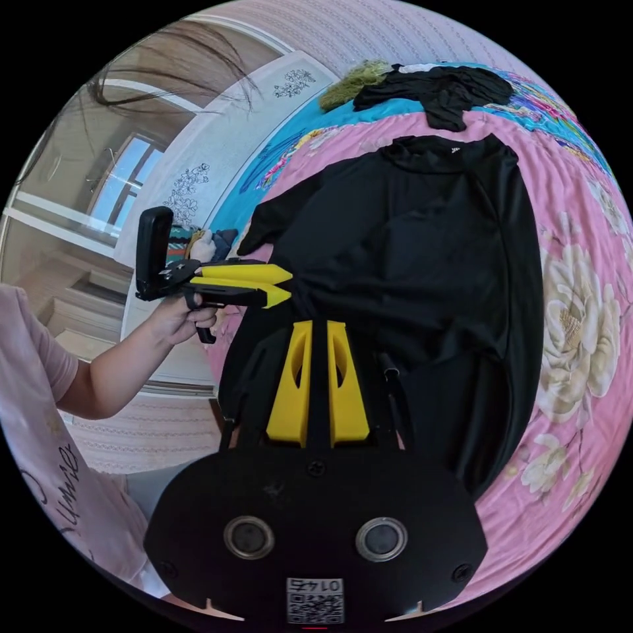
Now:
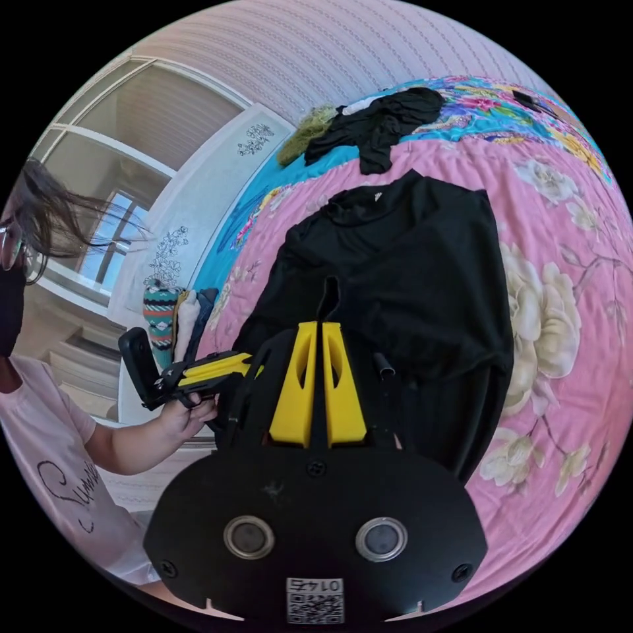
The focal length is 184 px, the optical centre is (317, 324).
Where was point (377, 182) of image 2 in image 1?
[452, 138]
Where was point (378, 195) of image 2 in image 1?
[454, 149]
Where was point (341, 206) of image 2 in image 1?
[407, 150]
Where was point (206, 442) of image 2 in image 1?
[206, 389]
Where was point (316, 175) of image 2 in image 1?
[369, 120]
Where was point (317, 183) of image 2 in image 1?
[372, 127]
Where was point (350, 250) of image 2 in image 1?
[421, 197]
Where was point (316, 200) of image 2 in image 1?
[372, 141]
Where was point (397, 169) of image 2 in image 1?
[474, 132]
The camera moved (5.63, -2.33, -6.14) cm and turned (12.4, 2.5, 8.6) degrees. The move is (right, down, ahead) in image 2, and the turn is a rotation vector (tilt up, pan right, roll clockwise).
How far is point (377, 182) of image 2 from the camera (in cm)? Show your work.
In image 1: (452, 138)
Lens distortion: too large to triangulate
Depth ≈ 31.4 cm
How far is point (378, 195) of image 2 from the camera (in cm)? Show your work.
In image 1: (454, 149)
Lens distortion: too large to triangulate
Depth ≈ 28.8 cm
